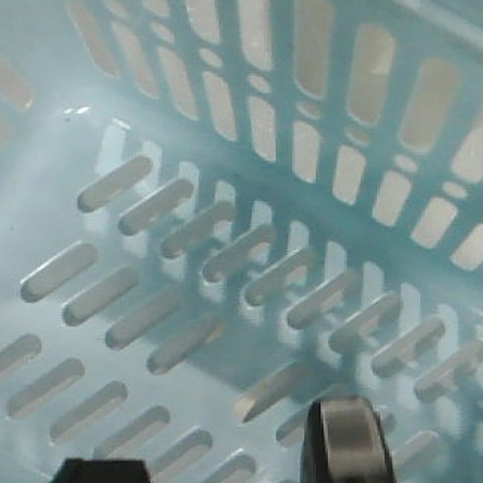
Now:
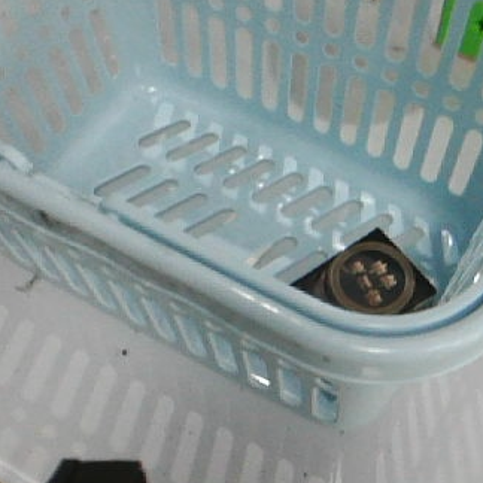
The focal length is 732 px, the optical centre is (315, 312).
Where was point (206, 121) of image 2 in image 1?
[173, 159]
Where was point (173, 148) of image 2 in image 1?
[128, 211]
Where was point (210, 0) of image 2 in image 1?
[156, 30]
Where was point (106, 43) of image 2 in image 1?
[1, 75]
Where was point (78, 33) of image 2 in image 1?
out of view
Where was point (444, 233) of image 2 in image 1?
out of view
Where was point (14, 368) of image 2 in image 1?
out of view
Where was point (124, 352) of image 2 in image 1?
out of view
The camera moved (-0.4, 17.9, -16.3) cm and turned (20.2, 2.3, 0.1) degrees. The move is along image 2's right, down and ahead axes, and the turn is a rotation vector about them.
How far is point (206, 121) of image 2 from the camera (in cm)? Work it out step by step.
Same point in image 1: (173, 159)
Lens distortion: small
Corrected for the turn = (173, 159) rotated by (-20.2, -2.3, -0.1) degrees = (144, 420)
Disparity in y = 420 - 121 = 299 px
Pixels from centre = 420 - 312 = 108 px
Depth = (focal length * move down - pixels from centre * move ahead) / disparity = (732 * 17.9 - 108 * (-16.3)) / 299 = (13102.8 - (-1760.4)) / 299 = 14863.2 / 299 = 49.7 cm
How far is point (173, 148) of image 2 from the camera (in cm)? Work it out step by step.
Same point in image 1: (128, 211)
Lens distortion: small
Corrected for the turn = (128, 211) rotated by (-20.2, -2.3, -0.1) degrees = (93, 473)
Disparity in y = 473 - 148 = 325 px
Pixels from centre = 473 - 312 = 161 px
Depth = (focal length * move down - pixels from centre * move ahead) / disparity = (732 * 17.9 - 161 * (-16.3)) / 325 = (13102.8 - (-2624.3)) / 325 = 15727.1 / 325 = 48.4 cm
